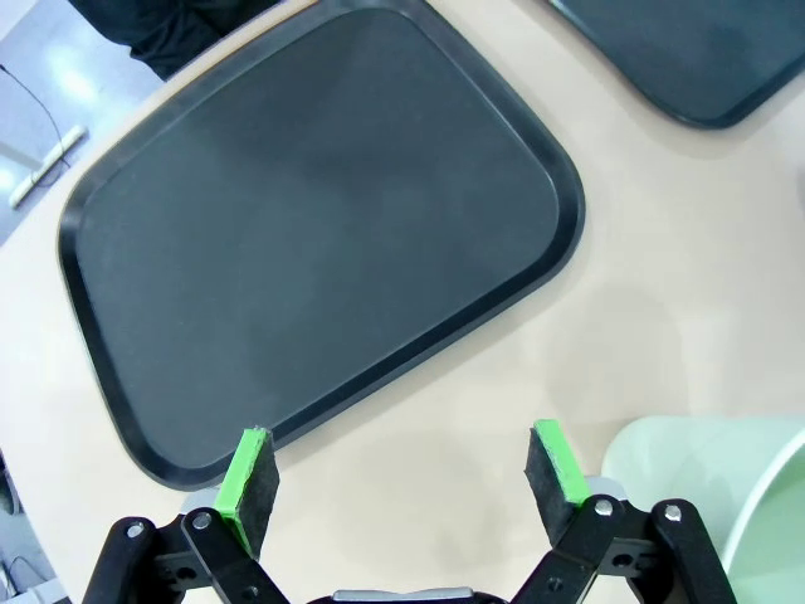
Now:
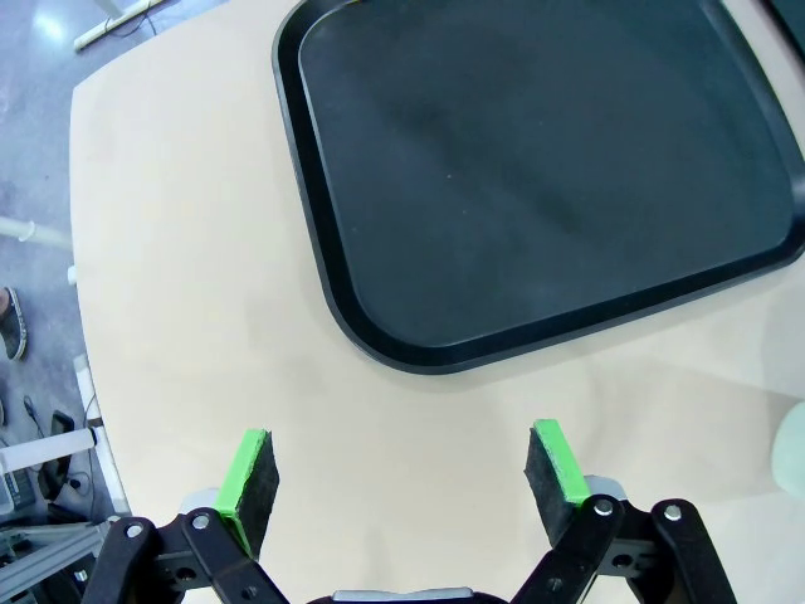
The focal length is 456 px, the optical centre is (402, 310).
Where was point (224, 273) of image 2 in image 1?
[69, 425]
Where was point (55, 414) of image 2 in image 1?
hidden
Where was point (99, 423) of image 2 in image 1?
hidden
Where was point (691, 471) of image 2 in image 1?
[483, 519]
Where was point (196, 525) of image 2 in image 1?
on the gripper
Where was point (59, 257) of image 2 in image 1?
hidden
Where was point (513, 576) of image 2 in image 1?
out of view
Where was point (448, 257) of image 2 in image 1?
[189, 378]
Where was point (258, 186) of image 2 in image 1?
[72, 354]
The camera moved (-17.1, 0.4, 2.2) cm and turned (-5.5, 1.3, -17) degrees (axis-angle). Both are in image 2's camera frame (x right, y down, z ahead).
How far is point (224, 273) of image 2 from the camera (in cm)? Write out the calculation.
Match in image 1: (69, 425)
Lens distortion: too large to triangulate
Estimated depth ≈ 25.6 cm
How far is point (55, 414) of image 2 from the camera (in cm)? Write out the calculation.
Match in image 1: hidden, so can't triangulate
Estimated depth ≈ 117.0 cm
